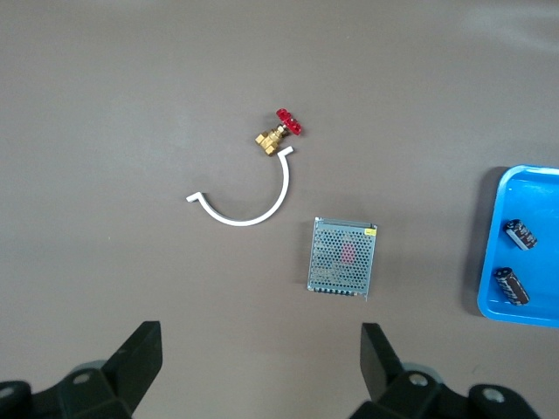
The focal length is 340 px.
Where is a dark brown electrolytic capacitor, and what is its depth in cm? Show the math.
Position in the image: (509, 283)
Opposite edges: (500, 268), (523, 305)
Size in pixels = √((523 - 500)² + (305 - 268)²) = 44 px
Real size ≈ 6.9 cm
Distance = focal length · real size / size in pixels = 340 · 6.9 / 44 = 53.3 cm
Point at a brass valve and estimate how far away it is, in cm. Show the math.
Position in the image: (268, 140)
Opposite edges: (261, 147), (293, 118)
Size in pixels = √((293 - 261)² + (147 - 118)²) = 43 px
Real size ≈ 7.0 cm
Distance = focal length · real size / size in pixels = 340 · 7.0 / 43 = 55.3 cm
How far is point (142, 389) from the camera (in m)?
0.13
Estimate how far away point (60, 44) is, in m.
0.58
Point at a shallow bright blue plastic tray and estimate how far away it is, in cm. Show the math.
Position in the image: (528, 188)
Opposite edges: (518, 166), (518, 322)
Size in pixels = 322 - 166 = 156 px
Real size ≈ 26.2 cm
Distance = focal length · real size / size in pixels = 340 · 26.2 / 156 = 57.1 cm
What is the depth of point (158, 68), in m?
0.57
